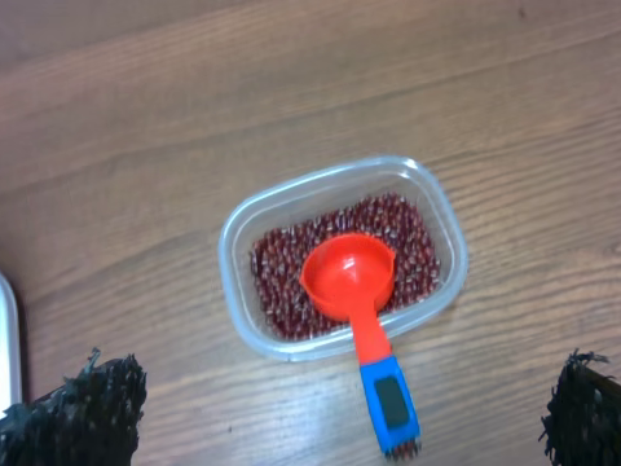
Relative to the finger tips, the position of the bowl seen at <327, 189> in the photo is higher.
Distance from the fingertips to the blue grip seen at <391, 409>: 136 millimetres.
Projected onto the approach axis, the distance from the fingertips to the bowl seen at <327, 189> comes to 218 millimetres.
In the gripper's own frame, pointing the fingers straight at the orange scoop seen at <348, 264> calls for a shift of 4 millimetres left and 82 millimetres down.
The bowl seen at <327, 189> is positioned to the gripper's left.
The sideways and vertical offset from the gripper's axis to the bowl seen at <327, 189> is 19 millimetres left and 28 millimetres down.
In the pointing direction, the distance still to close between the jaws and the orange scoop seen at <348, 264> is 203 millimetres.
